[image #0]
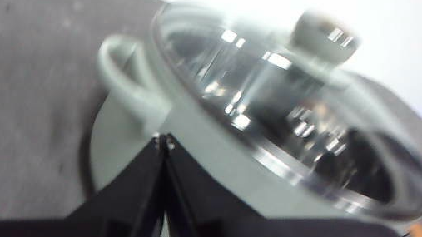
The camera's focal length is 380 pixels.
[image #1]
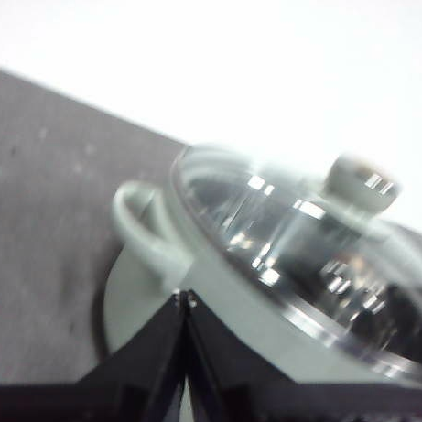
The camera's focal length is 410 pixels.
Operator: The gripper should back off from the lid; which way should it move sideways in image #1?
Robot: left
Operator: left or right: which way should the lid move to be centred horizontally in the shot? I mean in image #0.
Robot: left
